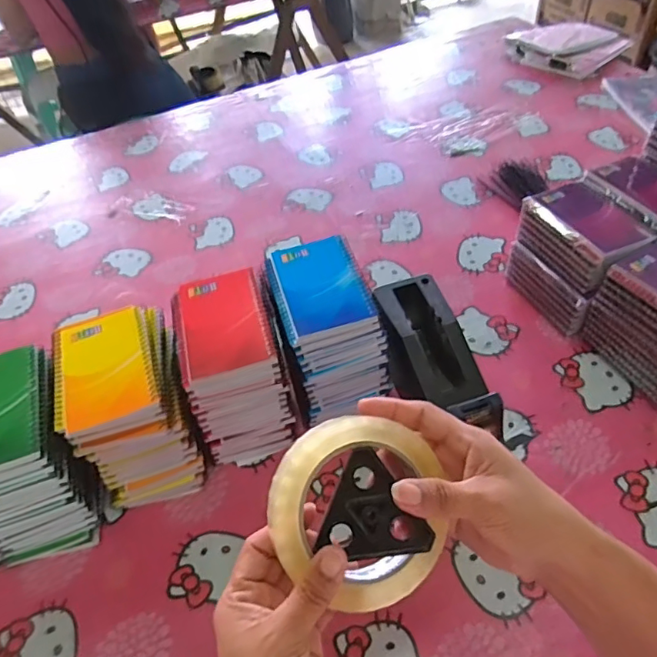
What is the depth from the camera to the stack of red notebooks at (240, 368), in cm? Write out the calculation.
Opposite edges: (200, 279), (256, 464)
Actual size across the view ≈ 21.0 cm
Size in the image = √((256 − 200)² + (464 − 279)²) = 193 px
Focal length ≈ 530 px
Distance = focal length × actual size / size in the image = 530 × 21.0 / 193 = 57.7 cm
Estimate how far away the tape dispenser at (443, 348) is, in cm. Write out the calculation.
Opposite edges: (410, 277), (500, 441)
Actual size across the view ≈ 21.0 cm
Size in the image = √((500 − 410)² + (441 − 277)²) = 187 px
Distance = focal length × actual size / size in the image = 530 × 21.0 / 187 = 59.5 cm
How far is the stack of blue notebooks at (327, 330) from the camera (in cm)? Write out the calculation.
Opposite edges: (303, 244), (352, 413)
Actual size across the view ≈ 19.9 cm
Size in the image = √((352 − 303)² + (413 − 244)²) = 176 px
Distance = focal length × actual size / size in the image = 530 × 19.9 / 176 = 59.9 cm
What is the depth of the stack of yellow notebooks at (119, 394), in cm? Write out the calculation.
Opposite edges: (96, 316), (143, 505)
Actual size across the view ≈ 20.4 cm
Size in the image = √((143 − 96)² + (505 − 316)²) = 195 px
Distance = focal length × actual size / size in the image = 530 × 20.4 / 195 = 55.4 cm
